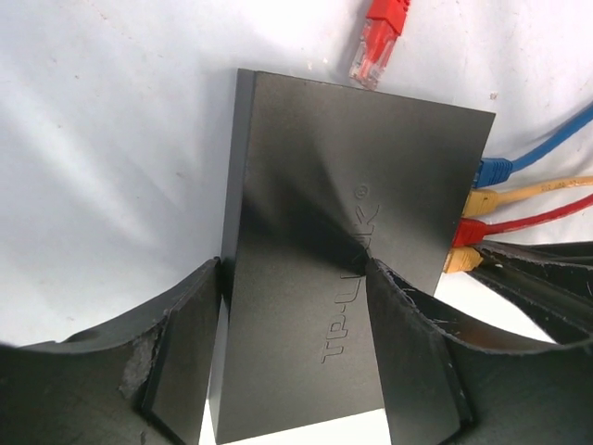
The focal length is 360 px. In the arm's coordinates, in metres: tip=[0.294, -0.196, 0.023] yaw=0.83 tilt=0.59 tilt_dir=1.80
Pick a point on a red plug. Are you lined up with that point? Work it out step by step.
Red plug: pixel (385, 16)
Spot straight below the gripper: (295, 268)
Offset right in the image ≈ 0.036 m
Offset up in the image ≈ 0.093 m
Image right, in the arm's axes = (cos(yaw), sin(yaw)) = (cos(0.83), sin(0.83)) = (0.675, 0.738)
Image up, in the arm's axes = (-sin(yaw), cos(yaw)) = (-0.738, 0.675)
Move = offset right × image right + offset up × image up = 0.036 × (0.675, 0.738) + 0.093 × (-0.738, 0.675) = (-0.044, 0.089) m
New position = tip + move = (0.294, -0.196) + (-0.044, 0.089) = (0.250, -0.107) m
Length of the move = √((-0.044)² + 0.089²) = 0.099 m
Lined up (within 0.02 m)? 0.099 ≥ 0.02, so no
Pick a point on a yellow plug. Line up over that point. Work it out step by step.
Yellow plug: pixel (461, 259)
Spot straight below the gripper: (295, 268)
Offset right in the image ≈ 0.087 m
Offset up in the image ≈ -0.012 m, after correcting for the viewing angle (in raw pixels, the point is above the landing spot)
Image right, in the arm's axes = (cos(yaw), sin(yaw)) = (cos(0.83), sin(0.83)) = (0.675, 0.738)
Image up, in the arm's axes = (-sin(yaw), cos(yaw)) = (-0.738, 0.675)
Move = offset right × image right + offset up × image up = 0.087 × (0.675, 0.738) + (-0.012) × (-0.738, 0.675) = (0.068, 0.056) m
New position = tip + move = (0.294, -0.196) + (0.068, 0.056) = (0.362, -0.140) m
Length of the move = √(0.068² + 0.056²) = 0.088 m
Lined up already (within 0.02 m)? 0.088 ≥ 0.02, so no
